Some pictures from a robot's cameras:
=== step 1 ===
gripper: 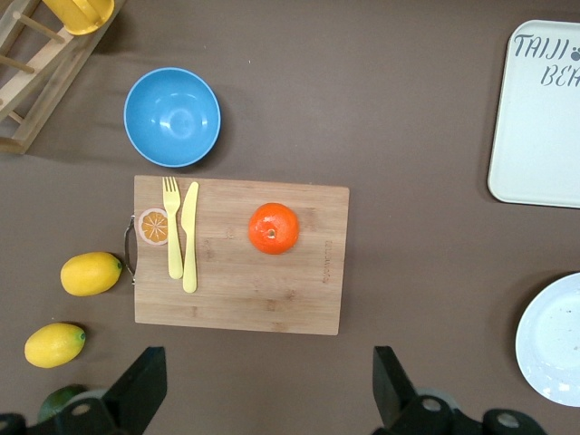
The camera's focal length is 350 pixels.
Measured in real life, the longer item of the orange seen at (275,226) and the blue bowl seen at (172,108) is the blue bowl.
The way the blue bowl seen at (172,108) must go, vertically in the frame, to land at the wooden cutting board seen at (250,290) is down.
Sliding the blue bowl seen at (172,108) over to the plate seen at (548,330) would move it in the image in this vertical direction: down.
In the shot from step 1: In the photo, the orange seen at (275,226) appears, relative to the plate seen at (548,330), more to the left.
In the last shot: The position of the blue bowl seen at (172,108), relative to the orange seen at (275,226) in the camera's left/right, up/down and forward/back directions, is 15.5 cm left, 17.6 cm up and 4.0 cm forward.
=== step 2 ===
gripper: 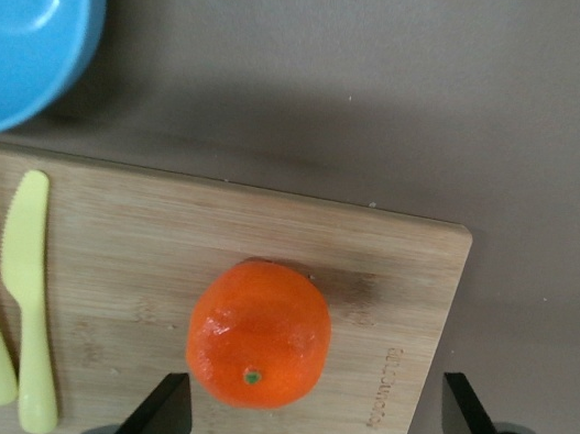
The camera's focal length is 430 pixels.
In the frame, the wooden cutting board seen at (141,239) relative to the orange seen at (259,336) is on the left.
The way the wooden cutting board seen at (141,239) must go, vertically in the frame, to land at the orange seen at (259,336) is down.
